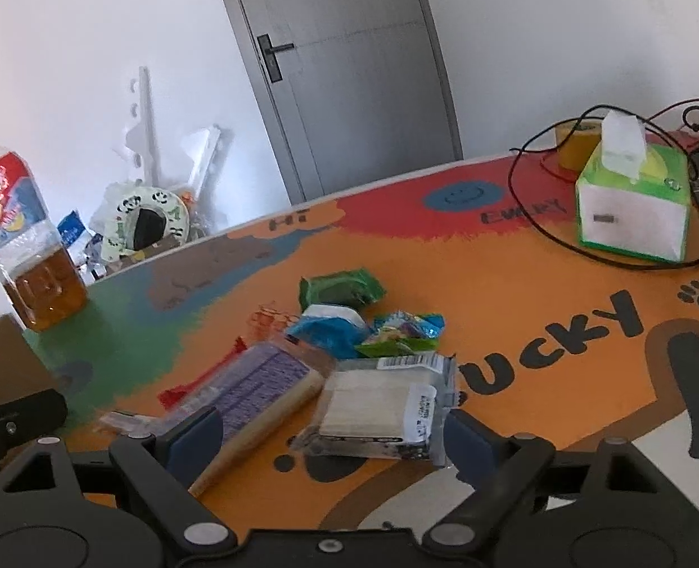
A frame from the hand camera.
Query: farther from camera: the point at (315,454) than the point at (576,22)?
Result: no
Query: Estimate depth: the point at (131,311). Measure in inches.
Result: 17.3 inches
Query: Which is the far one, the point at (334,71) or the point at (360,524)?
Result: the point at (334,71)
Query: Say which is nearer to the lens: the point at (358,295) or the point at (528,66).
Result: the point at (358,295)
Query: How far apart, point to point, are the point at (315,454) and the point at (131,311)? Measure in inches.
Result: 13.0 inches
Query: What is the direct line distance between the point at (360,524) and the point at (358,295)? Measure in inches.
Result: 6.6 inches
